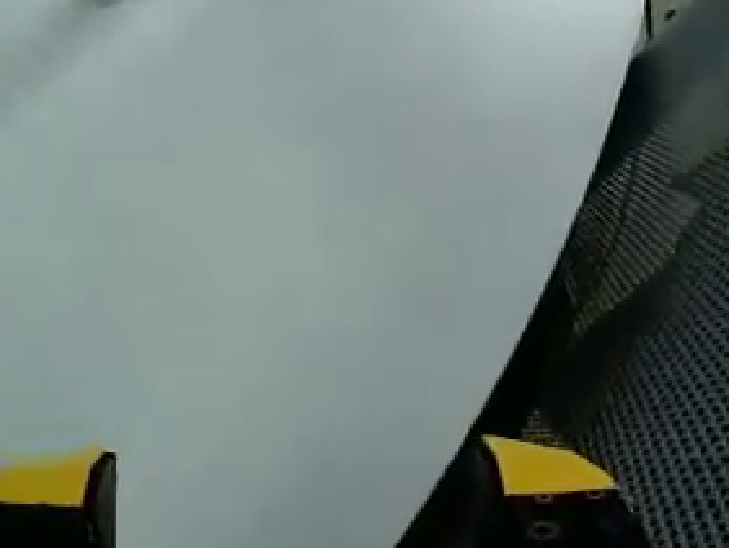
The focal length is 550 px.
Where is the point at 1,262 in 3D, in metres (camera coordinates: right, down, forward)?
(-0.163, -0.001, 0.208)

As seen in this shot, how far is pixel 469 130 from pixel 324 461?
149 mm

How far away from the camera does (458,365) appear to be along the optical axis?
0.181 m

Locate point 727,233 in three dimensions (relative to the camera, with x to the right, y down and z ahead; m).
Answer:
(0.130, -0.009, 0.163)

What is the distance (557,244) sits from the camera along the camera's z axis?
7.93 inches

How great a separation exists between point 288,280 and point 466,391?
7.6 centimetres

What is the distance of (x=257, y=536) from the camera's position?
0.155 m

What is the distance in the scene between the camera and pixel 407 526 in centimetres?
15.6

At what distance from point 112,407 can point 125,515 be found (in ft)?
0.132

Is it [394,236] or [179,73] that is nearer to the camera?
[394,236]

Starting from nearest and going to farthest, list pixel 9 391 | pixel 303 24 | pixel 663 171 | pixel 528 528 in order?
pixel 528 528 → pixel 9 391 → pixel 663 171 → pixel 303 24

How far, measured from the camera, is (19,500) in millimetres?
81

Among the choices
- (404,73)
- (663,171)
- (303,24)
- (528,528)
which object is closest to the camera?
(528,528)

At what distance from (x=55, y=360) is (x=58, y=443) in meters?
0.034

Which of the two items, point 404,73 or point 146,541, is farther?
point 404,73

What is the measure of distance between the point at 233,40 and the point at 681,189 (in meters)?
0.237

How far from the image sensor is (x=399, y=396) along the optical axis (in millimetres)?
177

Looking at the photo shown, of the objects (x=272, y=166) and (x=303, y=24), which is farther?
(x=303, y=24)

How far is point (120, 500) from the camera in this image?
16.0cm

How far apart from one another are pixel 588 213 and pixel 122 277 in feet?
0.641

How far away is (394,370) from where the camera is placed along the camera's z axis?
0.181 m

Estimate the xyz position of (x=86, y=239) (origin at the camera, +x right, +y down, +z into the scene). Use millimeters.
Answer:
(-118, -13, 212)

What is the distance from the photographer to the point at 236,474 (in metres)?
0.165
